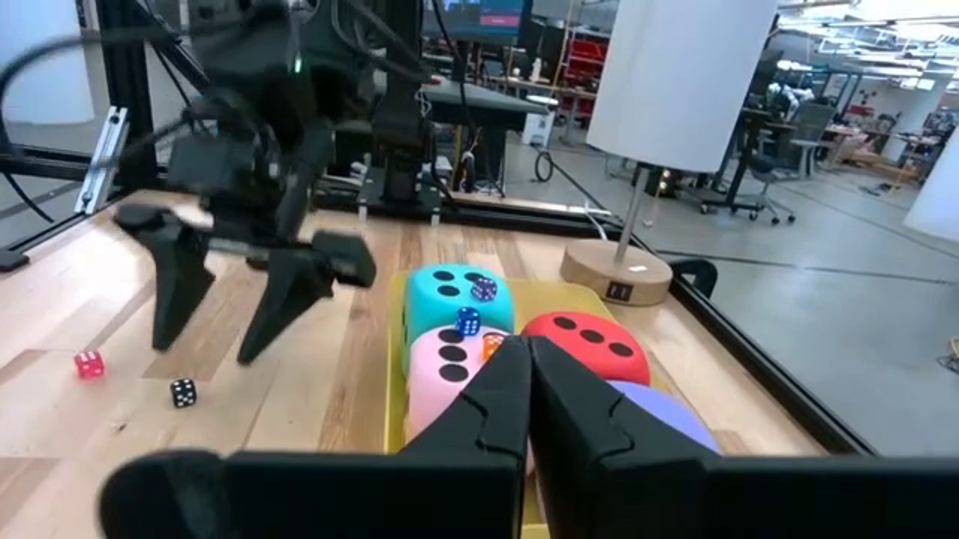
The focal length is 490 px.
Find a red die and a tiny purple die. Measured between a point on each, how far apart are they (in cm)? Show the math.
Red die: pixel (594, 339), depth ≈ 34.2 cm
Tiny purple die: pixel (468, 315), depth ≈ 32.3 cm
Gap across the image ≈ 8.9 cm
Depth gap = 34.2 − 32.3 = 1.9 cm
Total distance = √(gap across the image² + depth gap²) = √(8.9² + 1.9²) = 9.1 cm
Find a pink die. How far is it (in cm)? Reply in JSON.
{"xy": [447, 361], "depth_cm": 29.1}
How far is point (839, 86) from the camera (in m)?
4.83
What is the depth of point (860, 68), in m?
4.71
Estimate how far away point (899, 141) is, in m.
4.75
